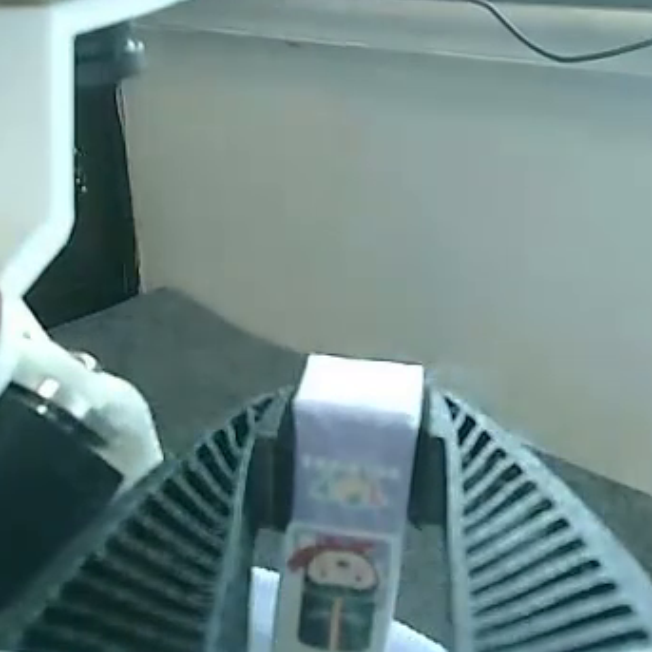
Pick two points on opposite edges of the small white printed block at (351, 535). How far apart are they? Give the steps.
Real size: about 1.6 cm
Endpoints: (286, 526), (401, 542)
Apparent size = sqrt((401 - 286)^2 + (542 - 526)^2) = 116 px
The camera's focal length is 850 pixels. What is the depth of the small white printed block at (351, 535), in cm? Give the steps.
Depth = focal length * real size / apparent size = 850 * 1.6 / 116 = 11.7 cm
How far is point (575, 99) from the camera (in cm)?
43.6
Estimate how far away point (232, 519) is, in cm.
9.7
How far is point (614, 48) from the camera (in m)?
0.351
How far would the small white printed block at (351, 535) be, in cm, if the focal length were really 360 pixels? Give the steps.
Depth = focal length * real size / apparent size = 360 * 1.6 / 116 = 5.0 cm
